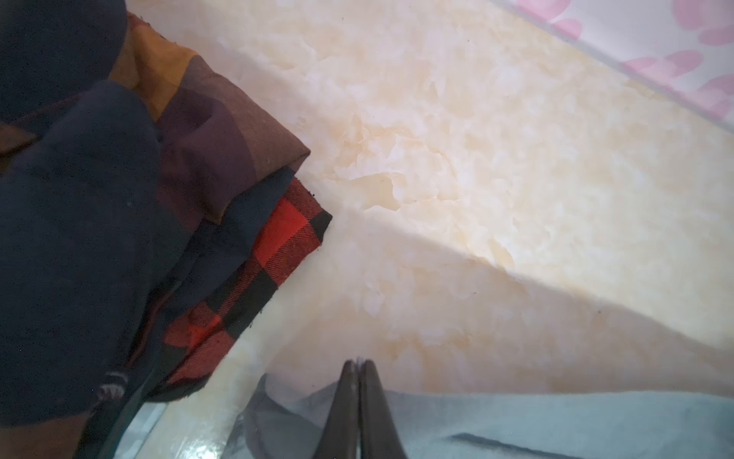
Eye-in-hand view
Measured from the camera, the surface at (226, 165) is 12.1 centimetres away.
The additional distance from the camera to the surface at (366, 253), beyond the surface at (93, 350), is 10.9 centimetres.
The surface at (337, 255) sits 19.1 centimetres from the camera.
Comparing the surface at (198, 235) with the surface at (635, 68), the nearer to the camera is the surface at (198, 235).
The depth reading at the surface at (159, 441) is 15.7 centimetres.
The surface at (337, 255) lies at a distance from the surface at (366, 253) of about 2.2 centimetres.
